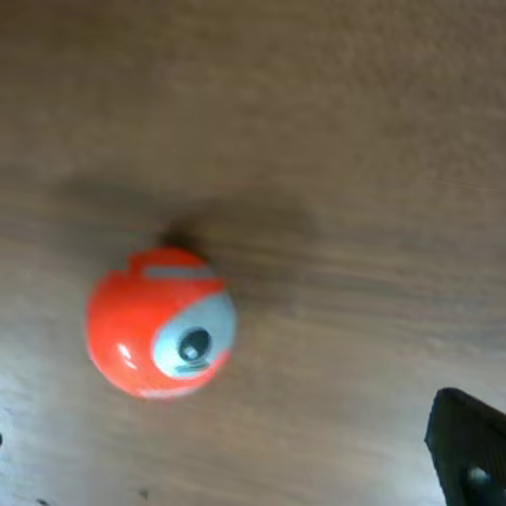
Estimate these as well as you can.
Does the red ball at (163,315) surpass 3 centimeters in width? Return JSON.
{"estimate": true}
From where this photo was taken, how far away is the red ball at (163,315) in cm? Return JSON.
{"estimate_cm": 15.9}
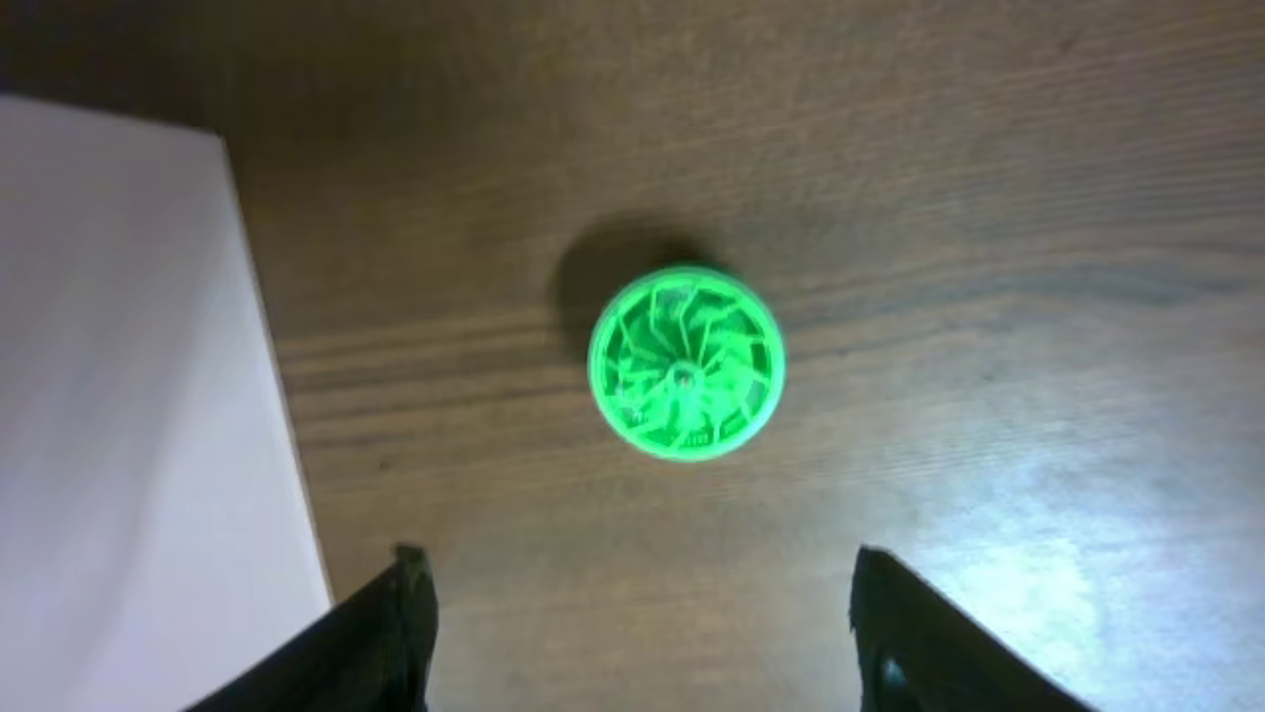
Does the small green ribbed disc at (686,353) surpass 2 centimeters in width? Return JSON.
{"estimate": true}
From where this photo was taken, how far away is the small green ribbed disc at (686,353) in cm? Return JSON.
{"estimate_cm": 16.7}
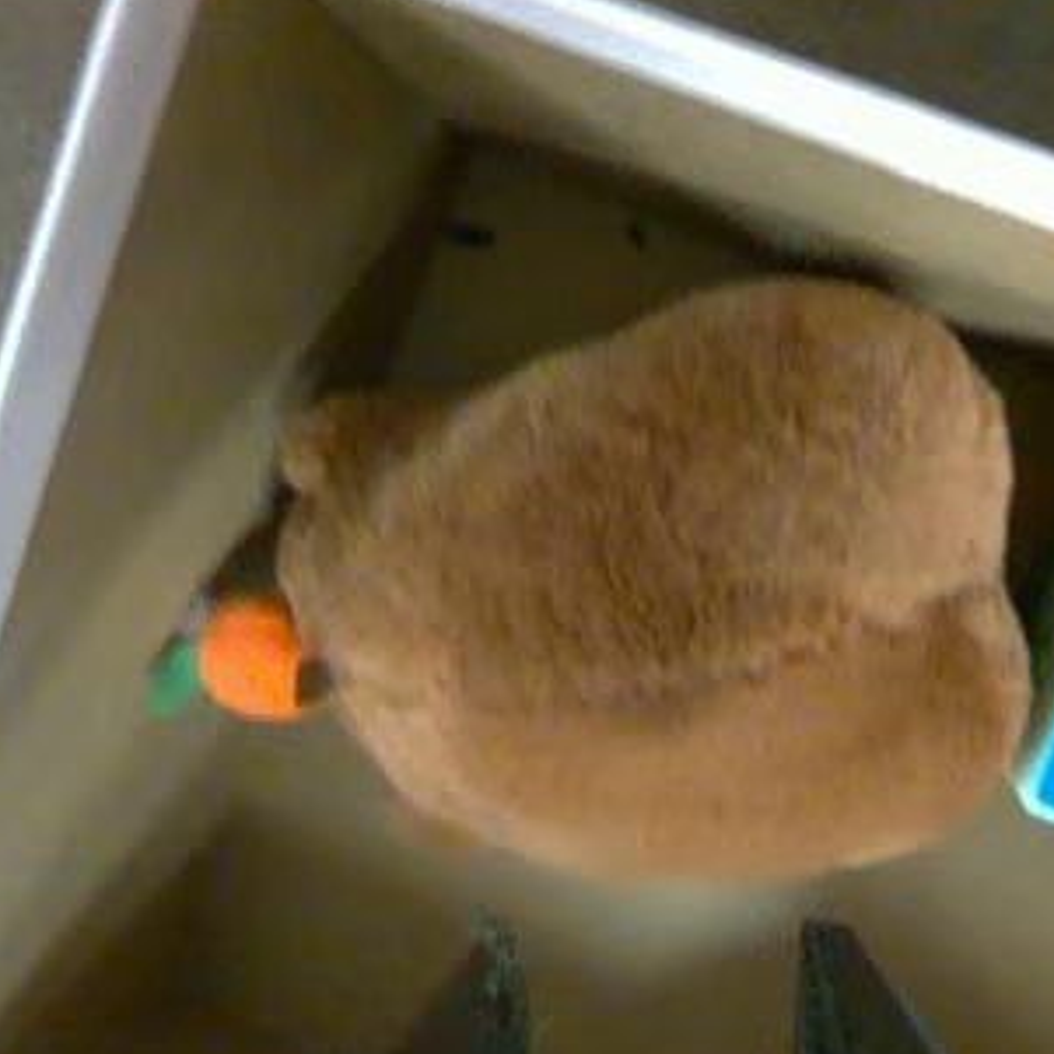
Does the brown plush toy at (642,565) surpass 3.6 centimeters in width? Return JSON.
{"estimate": true}
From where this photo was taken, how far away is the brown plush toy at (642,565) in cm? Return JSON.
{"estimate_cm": 13.6}
